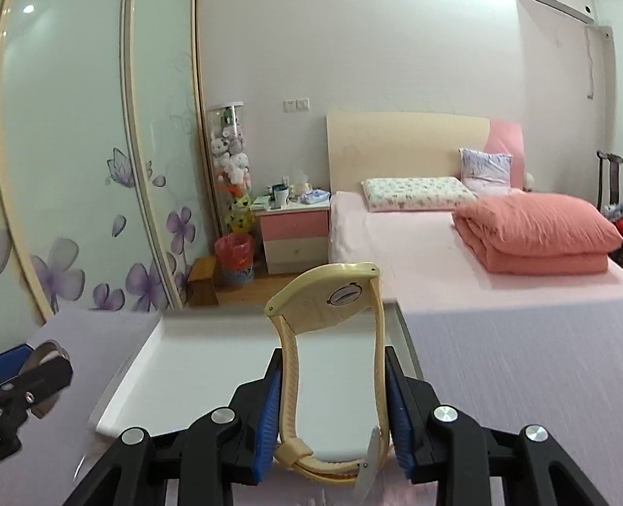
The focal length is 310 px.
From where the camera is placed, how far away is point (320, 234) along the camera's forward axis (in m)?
1.975

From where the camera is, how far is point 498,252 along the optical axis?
3.359ft

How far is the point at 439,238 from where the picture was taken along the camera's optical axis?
1.379 metres

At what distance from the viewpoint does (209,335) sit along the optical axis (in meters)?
0.387

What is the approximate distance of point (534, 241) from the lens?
92.6 cm

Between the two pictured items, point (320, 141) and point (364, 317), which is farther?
point (320, 141)

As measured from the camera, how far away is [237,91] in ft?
6.457

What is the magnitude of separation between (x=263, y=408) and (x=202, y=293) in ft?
5.896

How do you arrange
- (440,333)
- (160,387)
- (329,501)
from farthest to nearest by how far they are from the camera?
(440,333) → (160,387) → (329,501)

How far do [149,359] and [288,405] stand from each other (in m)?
0.330

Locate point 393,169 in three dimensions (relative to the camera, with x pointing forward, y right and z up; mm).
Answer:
(2054, 562, 593)

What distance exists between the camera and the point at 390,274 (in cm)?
111.9

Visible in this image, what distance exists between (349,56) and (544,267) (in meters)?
1.790

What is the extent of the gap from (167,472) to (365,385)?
0.261m

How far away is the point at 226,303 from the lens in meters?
1.833

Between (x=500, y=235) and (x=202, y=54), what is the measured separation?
7.328ft

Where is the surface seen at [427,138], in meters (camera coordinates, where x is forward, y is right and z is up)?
(1.955, 0.793, 0.816)

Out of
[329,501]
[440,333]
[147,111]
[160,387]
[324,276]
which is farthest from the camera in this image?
[147,111]

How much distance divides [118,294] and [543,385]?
4.753ft

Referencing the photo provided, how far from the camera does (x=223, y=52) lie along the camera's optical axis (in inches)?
72.65

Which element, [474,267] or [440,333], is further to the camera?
[474,267]

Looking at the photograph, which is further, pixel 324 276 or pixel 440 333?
pixel 440 333

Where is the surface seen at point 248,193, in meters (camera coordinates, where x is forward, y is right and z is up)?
(2.136, -0.447, 0.426)
